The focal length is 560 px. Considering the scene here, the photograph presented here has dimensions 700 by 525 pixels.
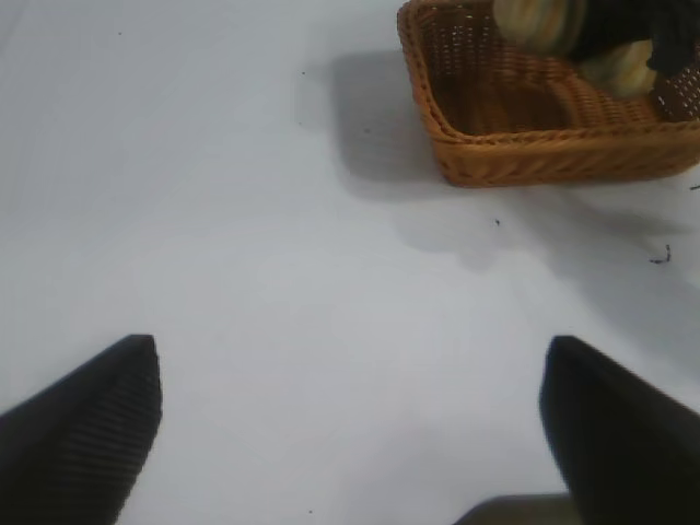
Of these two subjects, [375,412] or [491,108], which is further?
[491,108]

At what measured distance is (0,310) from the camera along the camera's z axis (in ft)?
1.363

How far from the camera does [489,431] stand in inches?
14.01

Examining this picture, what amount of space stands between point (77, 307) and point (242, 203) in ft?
0.482

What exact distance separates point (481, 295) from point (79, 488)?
1.164 feet

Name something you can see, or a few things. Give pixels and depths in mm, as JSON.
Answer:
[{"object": "desk", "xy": [219, 242], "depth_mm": 450}]

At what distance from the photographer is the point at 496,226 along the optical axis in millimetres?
456

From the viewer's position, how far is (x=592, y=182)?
0.483 m

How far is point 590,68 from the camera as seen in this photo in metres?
0.432

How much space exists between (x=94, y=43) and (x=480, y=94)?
0.409 m

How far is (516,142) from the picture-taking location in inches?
16.15

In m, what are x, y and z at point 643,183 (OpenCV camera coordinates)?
(0.245, -0.055, 0.485)

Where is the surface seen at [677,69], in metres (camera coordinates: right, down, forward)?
(0.210, -0.117, 0.374)

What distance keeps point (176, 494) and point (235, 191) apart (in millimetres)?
242

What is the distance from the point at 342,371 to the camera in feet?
1.251

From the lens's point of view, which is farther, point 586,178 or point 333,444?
point 586,178

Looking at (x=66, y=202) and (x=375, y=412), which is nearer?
(x=375, y=412)

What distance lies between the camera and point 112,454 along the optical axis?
10.2cm
